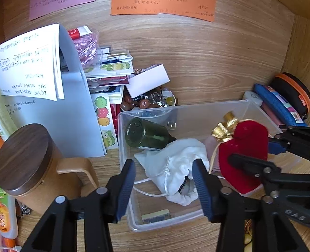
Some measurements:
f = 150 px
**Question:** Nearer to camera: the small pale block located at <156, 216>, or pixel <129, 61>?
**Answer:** small pale block located at <156, 216>

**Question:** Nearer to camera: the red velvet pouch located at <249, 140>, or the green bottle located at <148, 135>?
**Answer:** red velvet pouch

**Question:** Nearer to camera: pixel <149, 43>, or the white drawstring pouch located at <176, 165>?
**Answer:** white drawstring pouch located at <176, 165>

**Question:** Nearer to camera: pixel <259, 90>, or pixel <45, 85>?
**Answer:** pixel <45, 85>

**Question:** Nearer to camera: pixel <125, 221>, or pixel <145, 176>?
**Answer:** pixel <125, 221>

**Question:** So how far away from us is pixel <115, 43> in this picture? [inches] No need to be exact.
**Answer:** 10

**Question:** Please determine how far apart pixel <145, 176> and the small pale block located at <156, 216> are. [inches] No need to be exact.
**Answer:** 3

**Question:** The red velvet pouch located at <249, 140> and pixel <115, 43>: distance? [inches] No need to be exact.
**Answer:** 11

